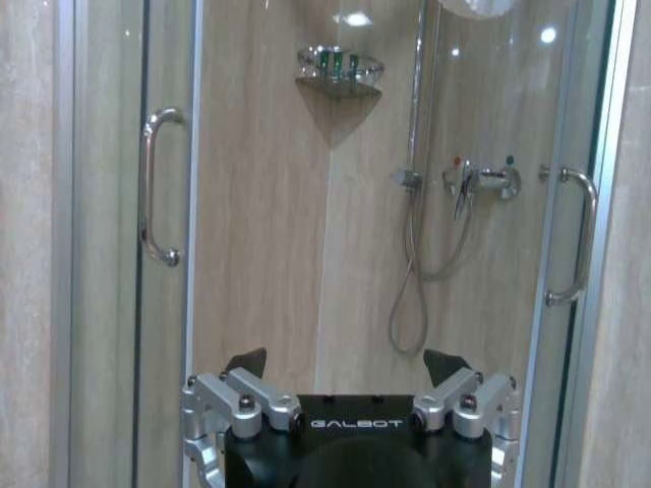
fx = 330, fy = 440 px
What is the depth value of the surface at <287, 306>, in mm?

1205 mm

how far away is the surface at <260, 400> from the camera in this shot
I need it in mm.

129 mm

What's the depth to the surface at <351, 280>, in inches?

48.6 in

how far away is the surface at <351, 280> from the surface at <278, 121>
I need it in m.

0.494 m

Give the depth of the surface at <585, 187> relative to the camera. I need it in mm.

475 mm

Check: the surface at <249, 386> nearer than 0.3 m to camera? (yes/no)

Yes

